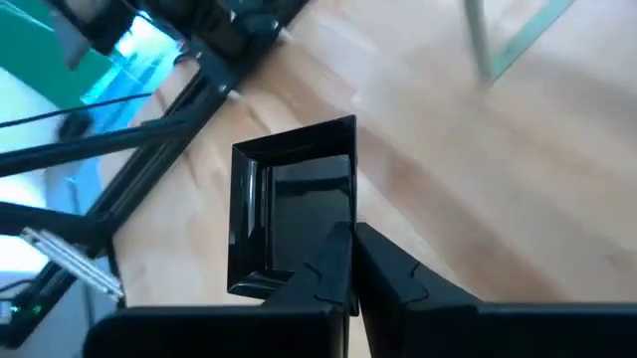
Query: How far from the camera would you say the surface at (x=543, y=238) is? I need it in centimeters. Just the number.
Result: 22.3
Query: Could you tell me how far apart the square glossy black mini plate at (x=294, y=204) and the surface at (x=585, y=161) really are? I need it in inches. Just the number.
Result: 8.4
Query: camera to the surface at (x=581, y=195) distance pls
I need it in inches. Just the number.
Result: 8.6
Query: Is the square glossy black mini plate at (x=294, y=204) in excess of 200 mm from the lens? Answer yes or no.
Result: no
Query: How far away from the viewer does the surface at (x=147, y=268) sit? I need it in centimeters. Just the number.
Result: 43.9
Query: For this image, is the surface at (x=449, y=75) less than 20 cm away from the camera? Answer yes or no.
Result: no
